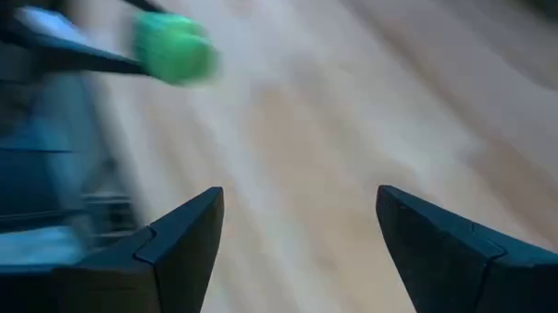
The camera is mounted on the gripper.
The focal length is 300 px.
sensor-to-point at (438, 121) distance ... 7.7 inches
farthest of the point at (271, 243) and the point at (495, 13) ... the point at (271, 243)
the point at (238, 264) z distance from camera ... 10.8 inches
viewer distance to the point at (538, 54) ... 6.7 inches
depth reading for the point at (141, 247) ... 2.5 inches
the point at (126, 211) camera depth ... 13.8 inches
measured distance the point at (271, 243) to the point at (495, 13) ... 8.9 inches
